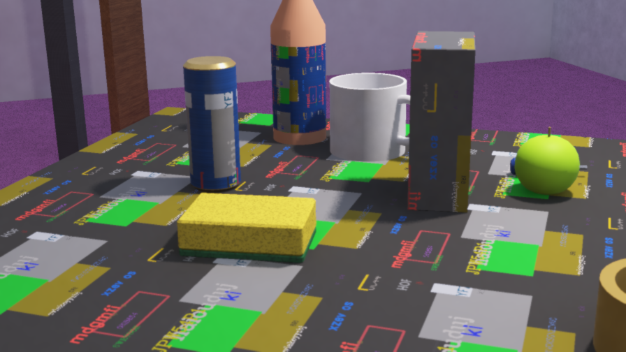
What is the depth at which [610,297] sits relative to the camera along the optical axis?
538mm

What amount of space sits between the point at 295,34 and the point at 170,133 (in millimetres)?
222

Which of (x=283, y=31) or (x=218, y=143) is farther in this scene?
(x=283, y=31)

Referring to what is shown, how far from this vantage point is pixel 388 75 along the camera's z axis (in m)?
1.010

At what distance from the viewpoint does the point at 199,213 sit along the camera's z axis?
724 millimetres

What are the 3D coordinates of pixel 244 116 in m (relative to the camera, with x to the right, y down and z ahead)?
(-0.094, -0.083, 1.167)

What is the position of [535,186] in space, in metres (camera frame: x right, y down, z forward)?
(0.220, 0.010, 0.834)

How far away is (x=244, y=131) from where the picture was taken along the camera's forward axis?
1.092m

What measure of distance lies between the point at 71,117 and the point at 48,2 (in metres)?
0.261

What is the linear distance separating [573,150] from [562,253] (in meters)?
0.155

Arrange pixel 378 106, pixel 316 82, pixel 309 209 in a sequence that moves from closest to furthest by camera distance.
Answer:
1. pixel 309 209
2. pixel 378 106
3. pixel 316 82

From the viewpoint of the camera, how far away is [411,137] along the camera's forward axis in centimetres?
79.2

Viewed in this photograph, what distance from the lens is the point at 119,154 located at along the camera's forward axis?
1.006m

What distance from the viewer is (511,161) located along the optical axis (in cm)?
90.4

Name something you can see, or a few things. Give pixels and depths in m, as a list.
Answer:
- box [441,121]: 0.783 m
- can [212,123]: 0.844 m
- mug [368,116]: 0.947 m
- sponge [248,228]: 0.700 m

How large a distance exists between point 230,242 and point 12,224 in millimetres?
232

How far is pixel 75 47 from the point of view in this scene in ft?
6.216

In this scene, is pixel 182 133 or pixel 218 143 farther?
pixel 182 133
